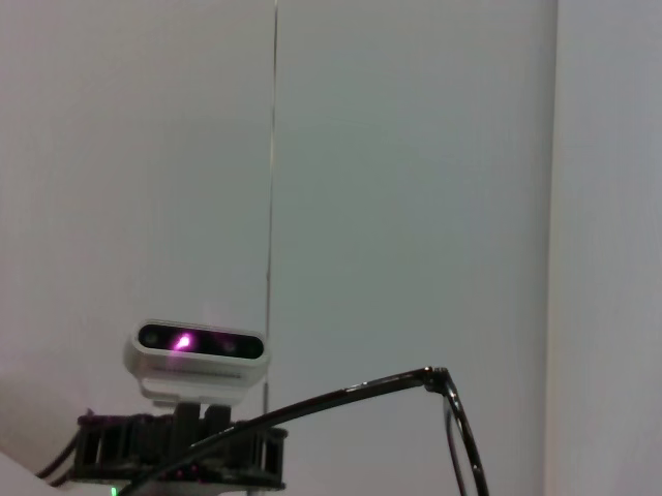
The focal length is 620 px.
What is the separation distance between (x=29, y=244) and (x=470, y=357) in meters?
0.528

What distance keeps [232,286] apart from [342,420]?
0.697ft

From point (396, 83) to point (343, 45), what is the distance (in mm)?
77

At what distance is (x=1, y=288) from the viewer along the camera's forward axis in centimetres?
70.7

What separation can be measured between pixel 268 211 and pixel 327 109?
14.3 centimetres

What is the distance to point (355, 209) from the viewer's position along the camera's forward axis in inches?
30.03

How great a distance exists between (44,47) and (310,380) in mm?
491

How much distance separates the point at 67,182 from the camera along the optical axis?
0.720 meters

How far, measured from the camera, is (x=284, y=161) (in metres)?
0.754

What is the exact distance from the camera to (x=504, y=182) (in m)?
0.763

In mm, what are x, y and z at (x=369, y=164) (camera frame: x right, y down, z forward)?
(39, -104, 763)

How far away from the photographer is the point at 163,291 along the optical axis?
0.731 m

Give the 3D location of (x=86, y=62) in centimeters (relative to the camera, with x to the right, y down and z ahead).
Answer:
(-28.6, -21.3, 71.9)

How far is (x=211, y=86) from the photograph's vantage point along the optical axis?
0.732 meters

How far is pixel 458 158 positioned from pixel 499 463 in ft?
1.229

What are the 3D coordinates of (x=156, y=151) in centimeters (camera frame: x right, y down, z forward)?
(-21.0, -11.4, 73.1)

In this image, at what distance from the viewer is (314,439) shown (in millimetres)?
768

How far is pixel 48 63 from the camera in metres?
0.715
